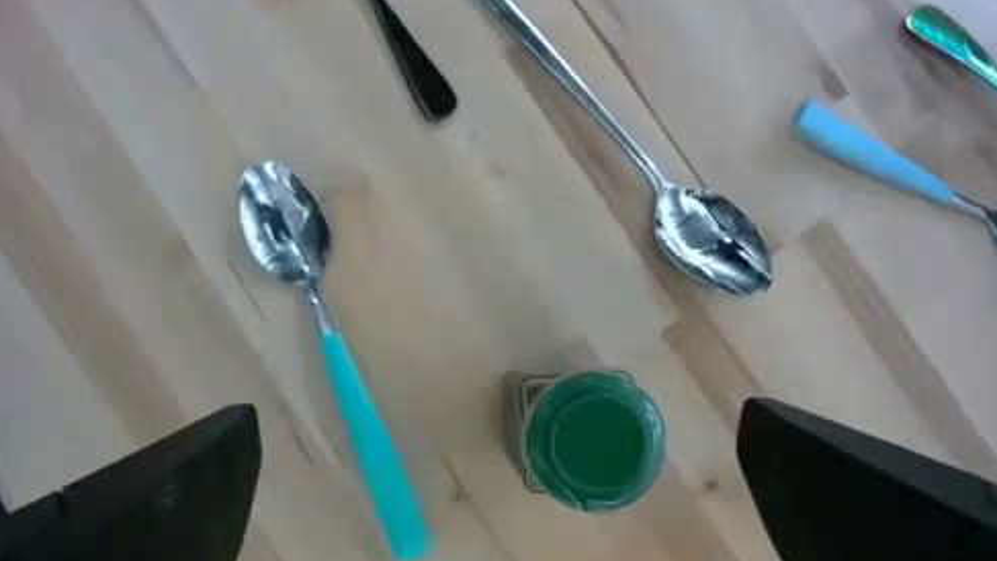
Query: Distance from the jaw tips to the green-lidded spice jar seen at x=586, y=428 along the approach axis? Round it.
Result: Roughly 9 cm.
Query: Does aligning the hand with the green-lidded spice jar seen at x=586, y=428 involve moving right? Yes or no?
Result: Yes.
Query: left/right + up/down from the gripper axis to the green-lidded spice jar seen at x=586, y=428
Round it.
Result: Right: 3 cm, down: 5 cm.
